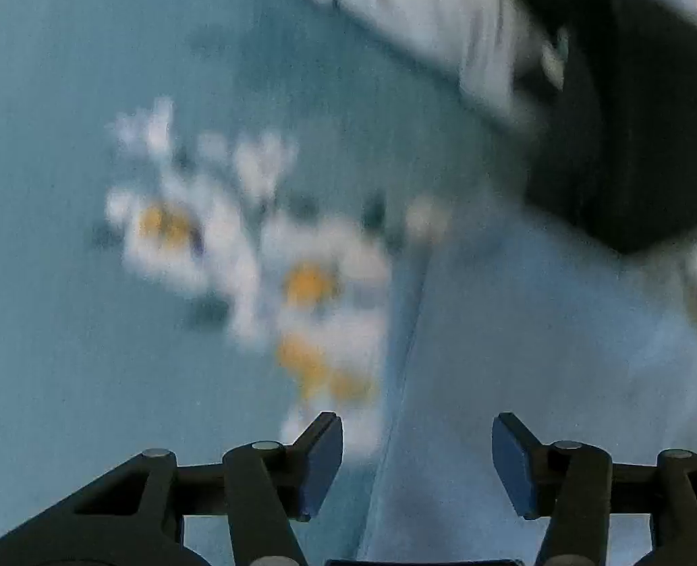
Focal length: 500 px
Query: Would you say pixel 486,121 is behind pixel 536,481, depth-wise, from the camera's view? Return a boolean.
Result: true
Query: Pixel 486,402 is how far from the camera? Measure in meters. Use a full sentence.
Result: Pixel 486,402 sits 0.219 m from the camera.
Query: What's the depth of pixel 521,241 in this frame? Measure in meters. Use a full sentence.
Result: From the viewpoint of this photo, pixel 521,241 is 0.253 m away.
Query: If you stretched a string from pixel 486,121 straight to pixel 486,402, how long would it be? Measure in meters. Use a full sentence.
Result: A straight line from pixel 486,121 to pixel 486,402 would be 0.171 m long.
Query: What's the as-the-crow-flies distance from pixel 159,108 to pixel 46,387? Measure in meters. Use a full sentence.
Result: distance from pixel 159,108 to pixel 46,387 is roughly 0.127 m
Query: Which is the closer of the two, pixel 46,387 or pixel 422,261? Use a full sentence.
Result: In the depth comparison of pixel 46,387 and pixel 422,261, the closer one is pixel 46,387.
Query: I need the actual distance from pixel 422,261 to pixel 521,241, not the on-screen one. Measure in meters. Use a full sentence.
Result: From pixel 422,261 to pixel 521,241 it is 0.058 m.
